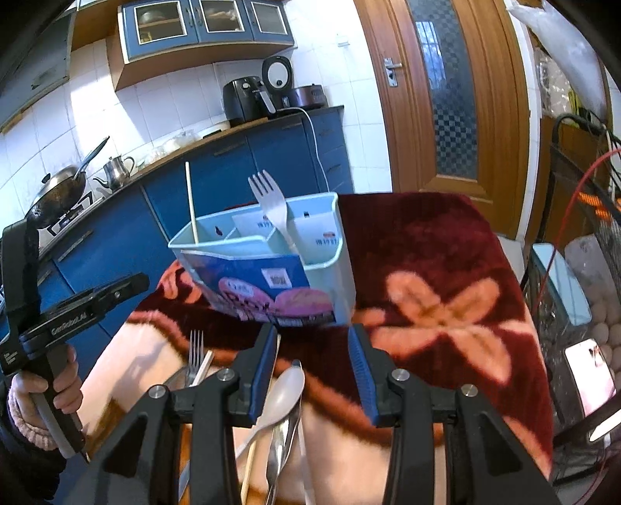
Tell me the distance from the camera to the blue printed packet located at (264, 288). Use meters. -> about 0.202 m
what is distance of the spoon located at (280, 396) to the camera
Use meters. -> about 0.176 m
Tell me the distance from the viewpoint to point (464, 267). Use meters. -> about 0.249 m
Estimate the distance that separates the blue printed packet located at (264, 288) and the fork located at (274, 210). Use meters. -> about 0.078 m
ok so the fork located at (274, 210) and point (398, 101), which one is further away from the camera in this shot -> point (398, 101)
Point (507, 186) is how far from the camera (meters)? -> about 0.930 m
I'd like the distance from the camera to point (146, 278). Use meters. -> about 0.192 m
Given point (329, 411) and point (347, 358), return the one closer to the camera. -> point (329, 411)
